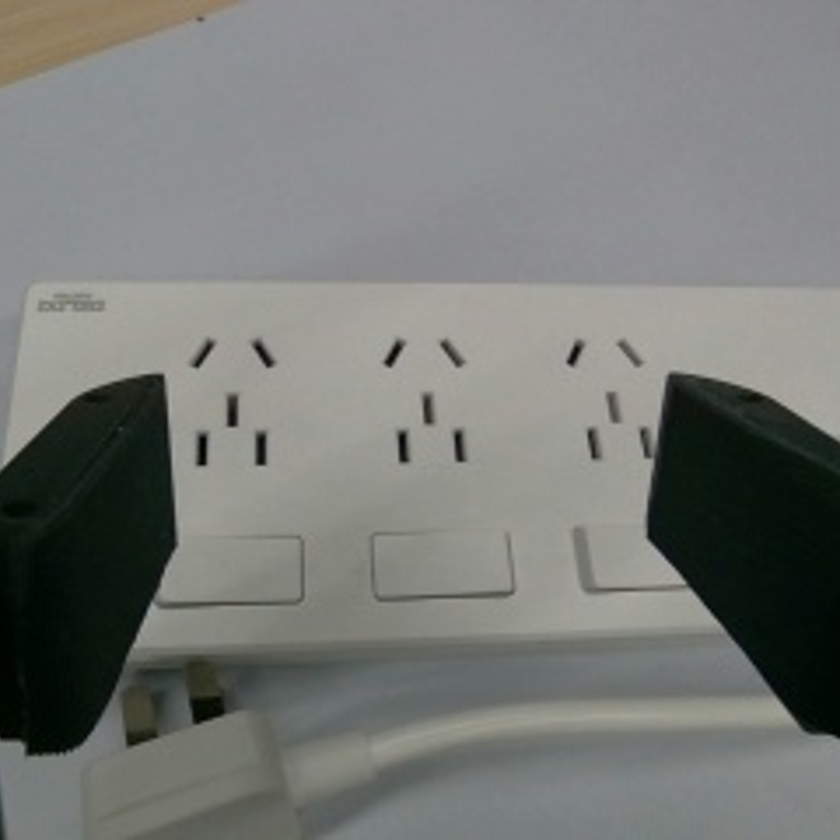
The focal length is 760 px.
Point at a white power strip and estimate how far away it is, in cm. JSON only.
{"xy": [411, 421], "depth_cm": 17.1}
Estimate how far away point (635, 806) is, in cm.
16.6
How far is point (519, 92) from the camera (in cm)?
24.6
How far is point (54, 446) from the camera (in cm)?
8.6
